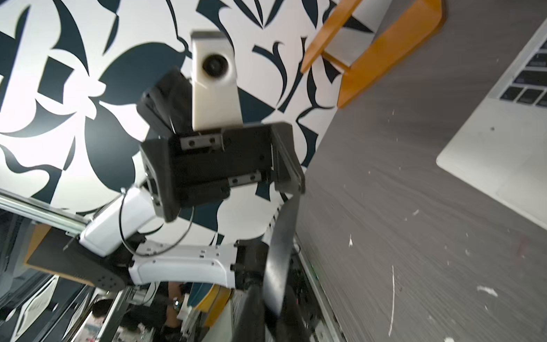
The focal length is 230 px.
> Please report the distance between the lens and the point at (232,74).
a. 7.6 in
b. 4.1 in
a
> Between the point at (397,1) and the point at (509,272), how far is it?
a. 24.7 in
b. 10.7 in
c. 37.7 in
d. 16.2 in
a
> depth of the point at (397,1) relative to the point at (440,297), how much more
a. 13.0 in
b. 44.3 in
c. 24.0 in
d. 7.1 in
a
